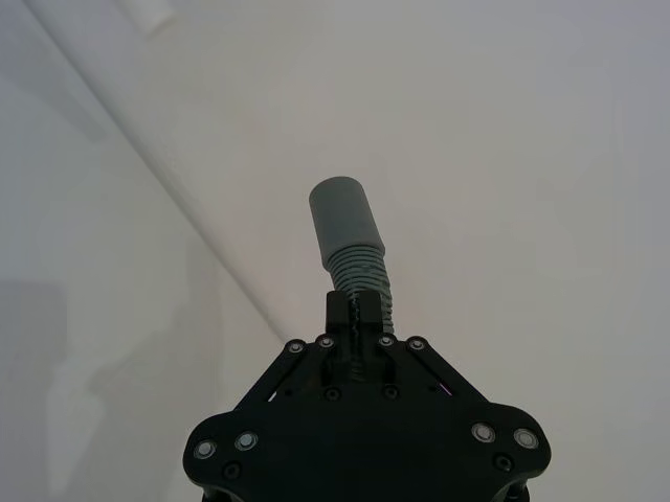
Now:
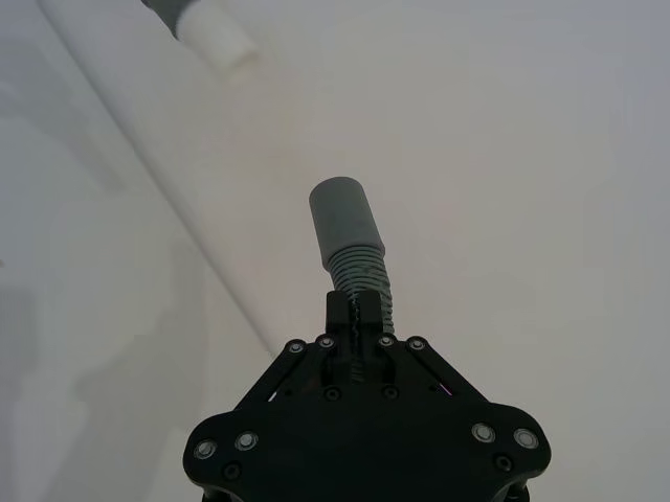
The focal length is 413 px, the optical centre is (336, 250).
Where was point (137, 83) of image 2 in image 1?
[109, 55]
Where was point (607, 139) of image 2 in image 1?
[615, 70]
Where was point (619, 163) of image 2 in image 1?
[628, 95]
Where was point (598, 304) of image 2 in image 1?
[610, 249]
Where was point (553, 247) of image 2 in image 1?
[559, 192]
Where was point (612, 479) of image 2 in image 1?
[630, 424]
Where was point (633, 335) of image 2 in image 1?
[649, 278]
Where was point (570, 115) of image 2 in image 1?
[572, 47]
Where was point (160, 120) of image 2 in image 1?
[138, 94]
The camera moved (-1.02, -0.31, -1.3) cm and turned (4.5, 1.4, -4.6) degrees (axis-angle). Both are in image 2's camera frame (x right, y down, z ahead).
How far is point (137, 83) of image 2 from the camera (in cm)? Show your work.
Same point in image 1: (109, 55)
Lens distortion: small
With the camera's turn undone = (109, 55) rotated by (-4.5, -1.4, 4.6) degrees = (119, 74)
Shift in x = 119 − 137 = -18 px
Pixels from centre = 119 − 336 = -217 px
Depth = (focal length × move right − pixels from centre × move ahead) / shift = (413 × (-1.02) − (-217) × (-1.3)) / (-18) = (-421.26 − 282.1) / (-18) = -703.36 / (-18) = 39.1 cm
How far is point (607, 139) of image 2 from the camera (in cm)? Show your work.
Same point in image 1: (615, 70)
Lens distortion: small
With the camera's turn undone = (615, 70) rotated by (-4.5, -1.4, 4.6) degrees = (605, 131)
Shift in y = 131 − 139 = -8 px, too small to triangulate
Depth by eye ≈ 34.1 cm
